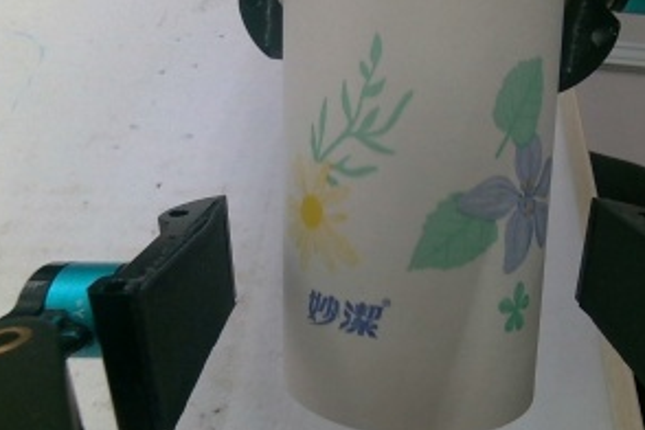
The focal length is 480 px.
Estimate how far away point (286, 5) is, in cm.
8.9
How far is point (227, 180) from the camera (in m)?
0.232
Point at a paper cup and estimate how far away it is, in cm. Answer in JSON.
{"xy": [424, 36], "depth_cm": 7.5}
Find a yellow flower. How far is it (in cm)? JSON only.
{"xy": [321, 242], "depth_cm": 8.4}
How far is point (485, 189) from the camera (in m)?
0.079
